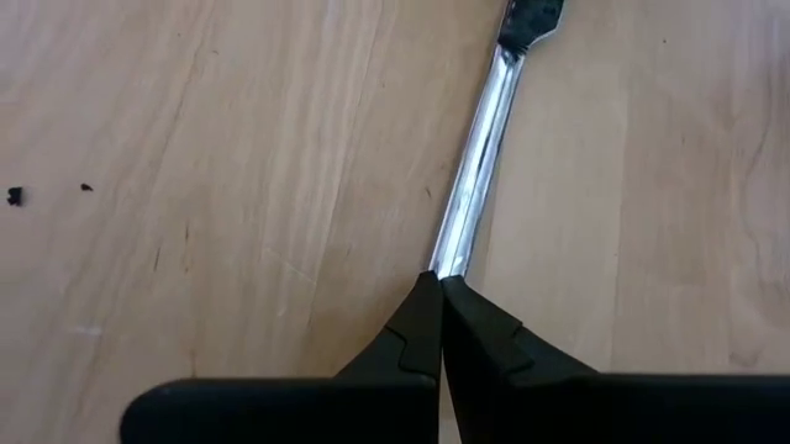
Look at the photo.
In the real world, how long is the slim handle?
(A) 1.3 inches
(B) 2.4 inches
(C) 4.4 inches
(D) 8.1 inches
(B) 2.4 inches
